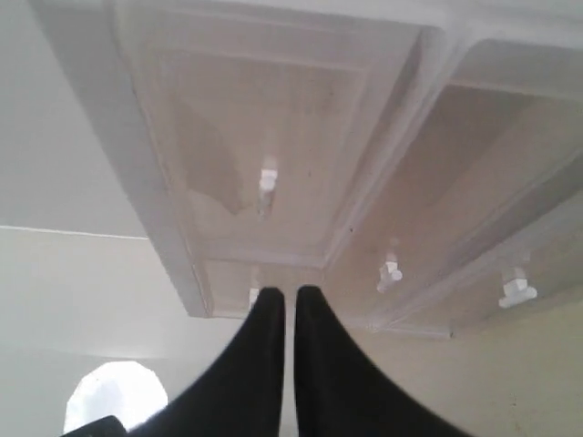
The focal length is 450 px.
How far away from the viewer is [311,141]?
0.150m

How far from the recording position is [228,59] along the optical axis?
0.116m

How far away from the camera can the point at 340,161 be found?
16.0 centimetres

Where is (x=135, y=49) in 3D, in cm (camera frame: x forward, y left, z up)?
(11.0, 3.8, 3.6)

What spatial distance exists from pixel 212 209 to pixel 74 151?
1.809ft

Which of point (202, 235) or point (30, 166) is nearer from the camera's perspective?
point (202, 235)

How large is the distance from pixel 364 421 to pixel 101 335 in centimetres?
95.4

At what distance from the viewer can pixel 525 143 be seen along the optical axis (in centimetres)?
14.5

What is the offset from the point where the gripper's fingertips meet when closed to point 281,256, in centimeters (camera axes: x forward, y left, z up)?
(13.2, 0.5, 0.0)

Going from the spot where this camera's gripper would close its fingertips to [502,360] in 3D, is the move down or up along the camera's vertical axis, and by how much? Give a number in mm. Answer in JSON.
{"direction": "down", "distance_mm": 81}

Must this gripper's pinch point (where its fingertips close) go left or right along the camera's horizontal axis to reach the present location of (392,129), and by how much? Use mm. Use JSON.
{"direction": "right", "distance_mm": 32}

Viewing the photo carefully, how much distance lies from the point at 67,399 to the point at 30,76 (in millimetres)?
623

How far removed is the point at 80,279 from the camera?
94.6 centimetres

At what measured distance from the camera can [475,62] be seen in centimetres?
11.1

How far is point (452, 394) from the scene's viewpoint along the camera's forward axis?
38.8 cm

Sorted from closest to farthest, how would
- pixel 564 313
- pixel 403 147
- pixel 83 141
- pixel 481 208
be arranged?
pixel 403 147 → pixel 481 208 → pixel 564 313 → pixel 83 141

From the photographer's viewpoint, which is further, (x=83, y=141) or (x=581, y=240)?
(x=83, y=141)

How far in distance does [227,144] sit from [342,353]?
90mm

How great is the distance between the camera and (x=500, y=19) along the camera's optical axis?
103 millimetres

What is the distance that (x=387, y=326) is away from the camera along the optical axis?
1.281ft

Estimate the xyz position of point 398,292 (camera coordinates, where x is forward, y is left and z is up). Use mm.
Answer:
(306, -74, -64)

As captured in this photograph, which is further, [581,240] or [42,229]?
[42,229]

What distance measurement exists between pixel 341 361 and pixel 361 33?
0.074 metres

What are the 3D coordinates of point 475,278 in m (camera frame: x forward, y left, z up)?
(0.257, -0.105, -0.045)

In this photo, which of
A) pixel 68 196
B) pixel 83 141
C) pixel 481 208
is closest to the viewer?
pixel 481 208

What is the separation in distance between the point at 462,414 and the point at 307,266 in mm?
214

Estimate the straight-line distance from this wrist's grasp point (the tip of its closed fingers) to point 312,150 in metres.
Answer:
0.061
